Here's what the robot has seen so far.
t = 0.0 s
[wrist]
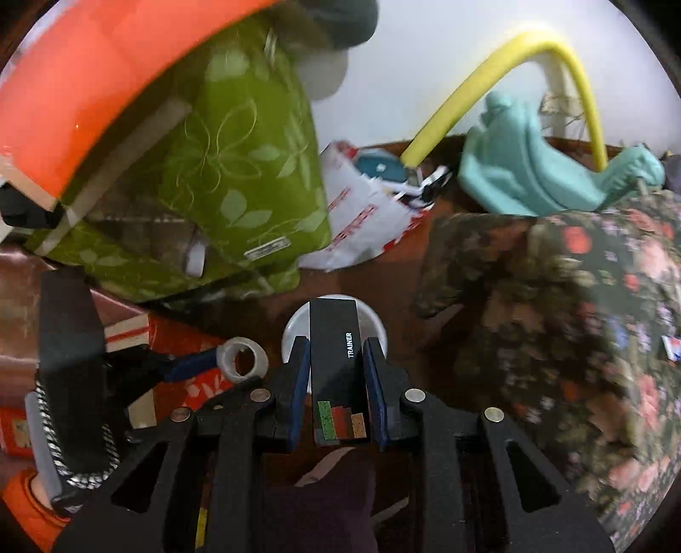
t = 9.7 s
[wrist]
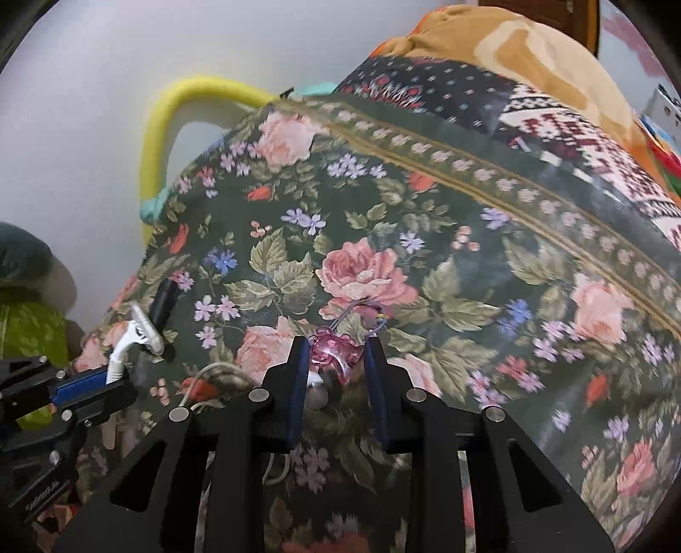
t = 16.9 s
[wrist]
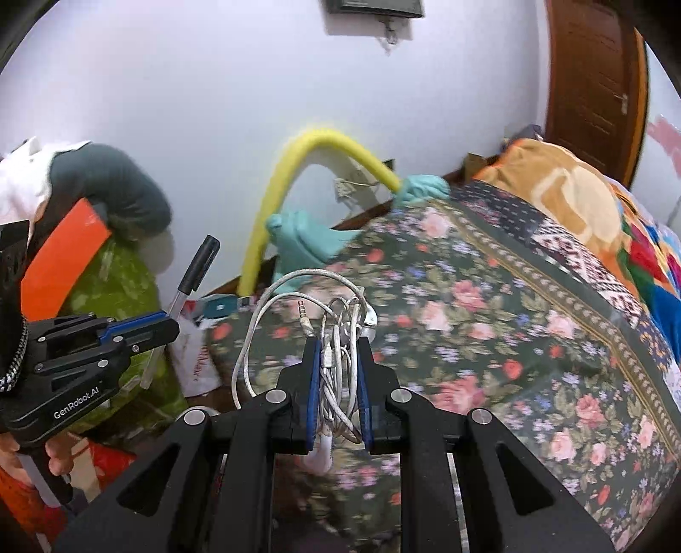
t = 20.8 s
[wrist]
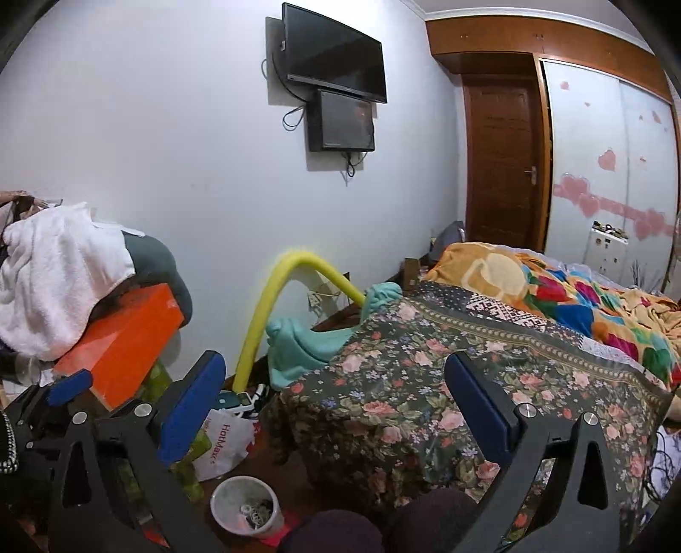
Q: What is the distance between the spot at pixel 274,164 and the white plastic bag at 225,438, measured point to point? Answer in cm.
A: 103.4cm
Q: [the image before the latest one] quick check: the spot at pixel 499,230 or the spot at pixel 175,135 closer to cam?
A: the spot at pixel 499,230
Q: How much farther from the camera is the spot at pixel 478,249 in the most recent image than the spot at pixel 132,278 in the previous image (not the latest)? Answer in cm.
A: 31.9cm
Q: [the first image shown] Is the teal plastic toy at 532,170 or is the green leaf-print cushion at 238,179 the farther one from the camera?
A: the teal plastic toy
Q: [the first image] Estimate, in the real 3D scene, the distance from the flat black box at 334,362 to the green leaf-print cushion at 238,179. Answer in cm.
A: 18.9cm
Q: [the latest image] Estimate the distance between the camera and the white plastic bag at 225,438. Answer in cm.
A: 70.6cm
